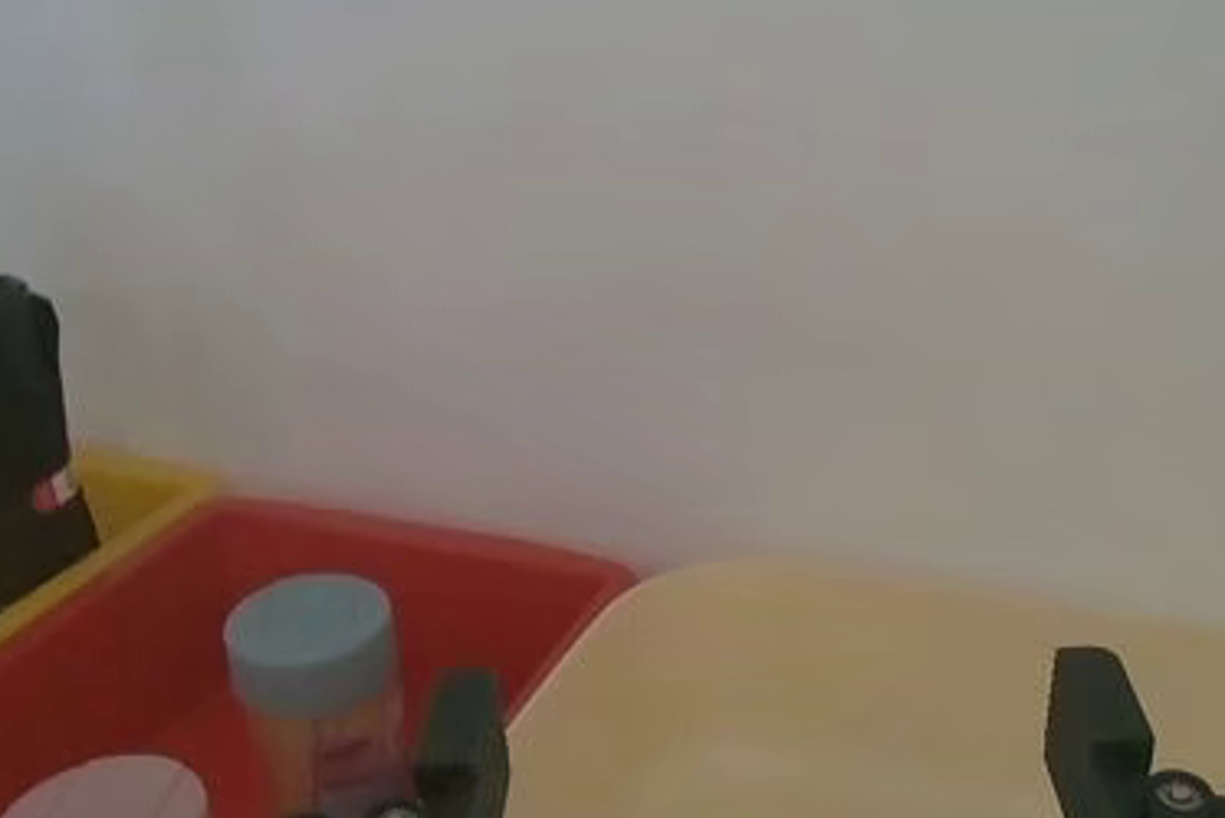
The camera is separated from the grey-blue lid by 38.2 cm.
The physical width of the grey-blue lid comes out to 4.8 cm.
